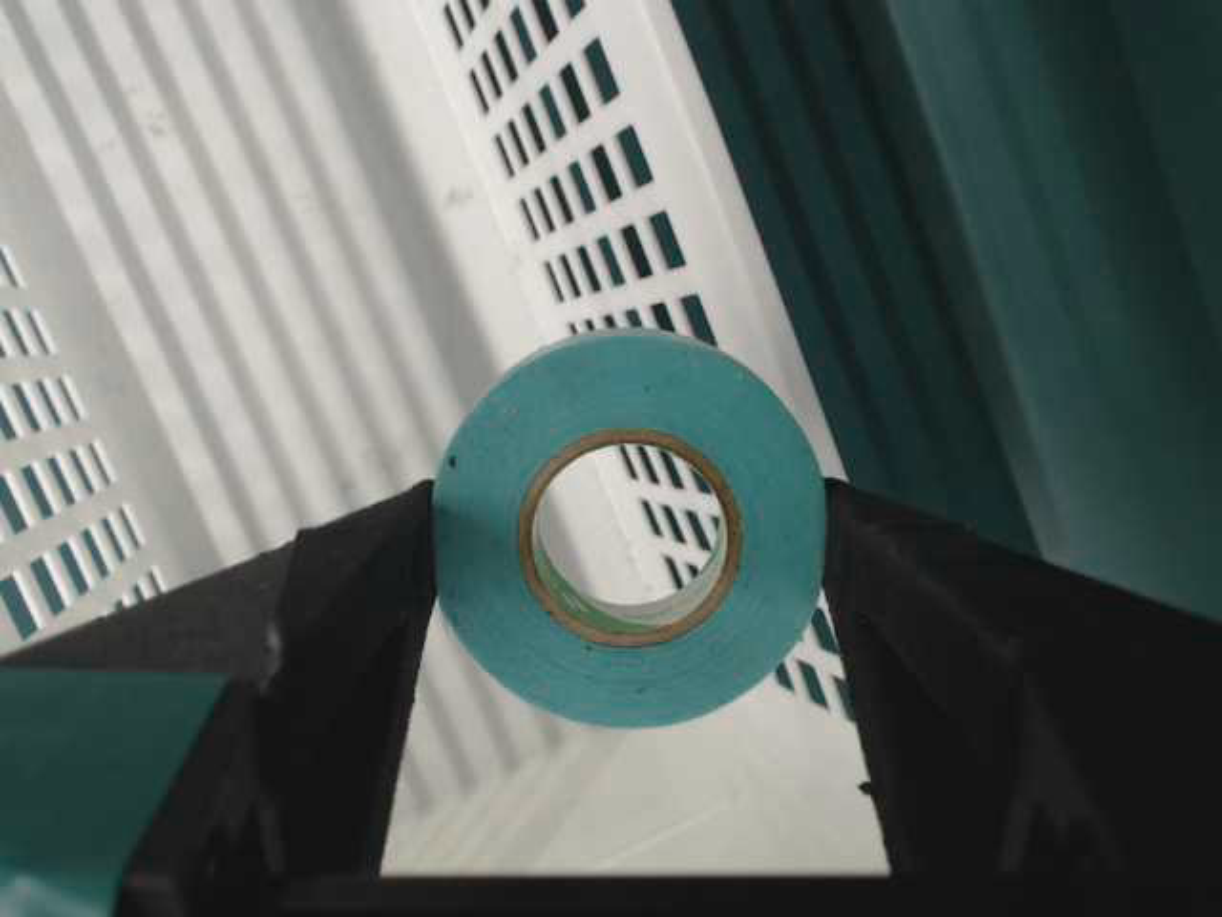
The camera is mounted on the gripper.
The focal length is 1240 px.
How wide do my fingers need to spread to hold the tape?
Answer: 0.046 metres
